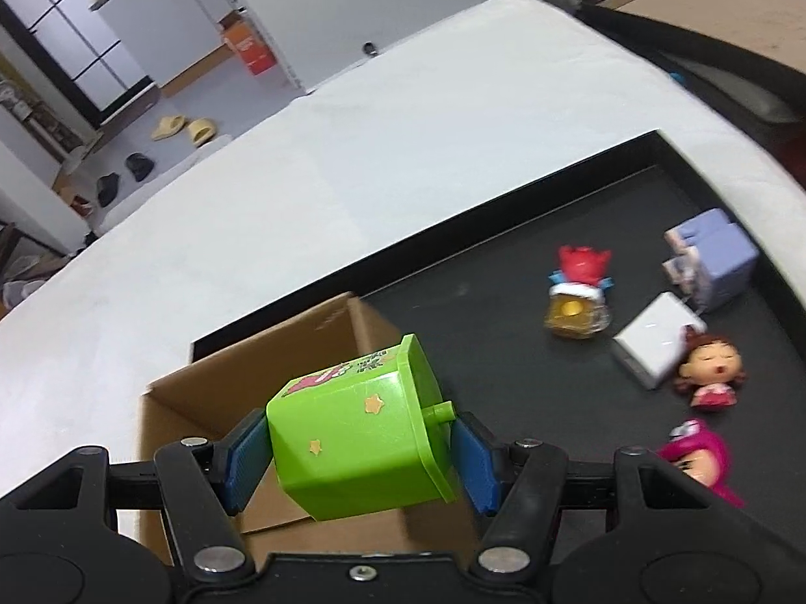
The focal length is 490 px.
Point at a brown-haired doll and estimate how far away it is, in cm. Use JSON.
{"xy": [712, 368], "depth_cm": 19.9}
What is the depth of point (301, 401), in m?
0.124
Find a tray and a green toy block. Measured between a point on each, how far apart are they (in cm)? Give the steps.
Tray: pixel (466, 283), depth: about 32.3 cm
Green toy block: pixel (357, 432), depth: about 11.6 cm
Offset in the image plane: about 8.4 cm
Depth offset = 32.3 - 11.6 = 20.7 cm
Distance = sqrt(offset in the image plane^2 + depth offset^2) = sqrt(8.4^2 + 20.7^2) = 22.3 cm
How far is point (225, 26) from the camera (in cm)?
175.1
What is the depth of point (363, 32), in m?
1.349
